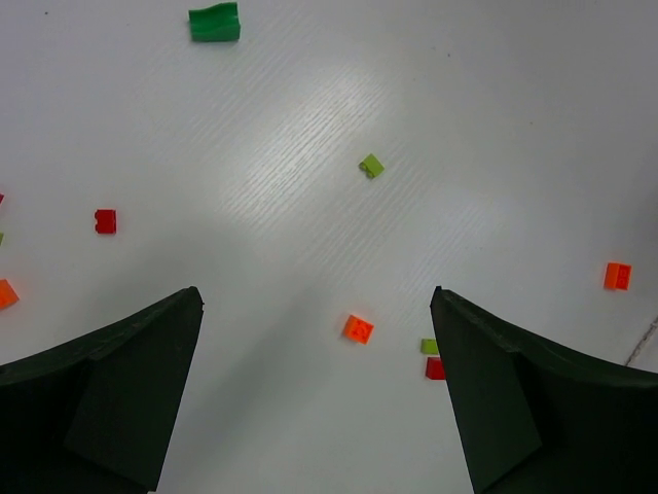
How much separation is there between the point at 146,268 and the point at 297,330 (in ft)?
0.378

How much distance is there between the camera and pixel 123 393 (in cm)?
9.5

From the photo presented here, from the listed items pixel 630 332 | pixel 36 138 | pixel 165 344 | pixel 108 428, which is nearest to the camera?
pixel 108 428

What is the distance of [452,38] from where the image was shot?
32.4 centimetres

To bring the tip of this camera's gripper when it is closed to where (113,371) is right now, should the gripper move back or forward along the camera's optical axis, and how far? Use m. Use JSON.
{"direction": "back", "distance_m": 0.059}

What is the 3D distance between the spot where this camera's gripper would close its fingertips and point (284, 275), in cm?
15.1

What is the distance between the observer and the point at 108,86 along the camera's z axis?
0.861 ft

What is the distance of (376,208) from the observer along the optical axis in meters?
0.314

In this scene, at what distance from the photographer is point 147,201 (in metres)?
0.272

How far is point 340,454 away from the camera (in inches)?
12.43

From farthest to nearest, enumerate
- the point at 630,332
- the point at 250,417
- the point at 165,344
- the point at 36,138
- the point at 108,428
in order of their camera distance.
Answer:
the point at 630,332 > the point at 250,417 > the point at 36,138 > the point at 165,344 > the point at 108,428

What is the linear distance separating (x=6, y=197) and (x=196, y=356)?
0.517 feet

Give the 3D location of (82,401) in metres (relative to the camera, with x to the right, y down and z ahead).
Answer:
(-0.050, 0.031, 0.080)

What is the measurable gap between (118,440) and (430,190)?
280 millimetres

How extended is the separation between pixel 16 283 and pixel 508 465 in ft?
0.962

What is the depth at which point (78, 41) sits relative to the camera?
257 mm

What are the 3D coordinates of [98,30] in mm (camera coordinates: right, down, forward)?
(-153, -141, 259)

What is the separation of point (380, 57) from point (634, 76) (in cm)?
25.4

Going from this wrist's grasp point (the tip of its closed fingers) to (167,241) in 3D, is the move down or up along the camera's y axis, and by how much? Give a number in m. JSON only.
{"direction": "up", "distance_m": 0.023}

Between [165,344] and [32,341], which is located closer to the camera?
[165,344]

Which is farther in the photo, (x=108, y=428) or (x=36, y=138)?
(x=36, y=138)

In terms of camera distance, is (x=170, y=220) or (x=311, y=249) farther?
(x=311, y=249)

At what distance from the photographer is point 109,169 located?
0.869 feet

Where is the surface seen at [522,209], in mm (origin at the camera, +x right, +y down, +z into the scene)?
(165, -33, 348)

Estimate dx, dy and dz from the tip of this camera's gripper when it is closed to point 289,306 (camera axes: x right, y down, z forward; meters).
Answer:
(-0.026, 0.025, 0.151)

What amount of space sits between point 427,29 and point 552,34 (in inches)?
4.77

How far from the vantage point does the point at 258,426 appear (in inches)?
11.73
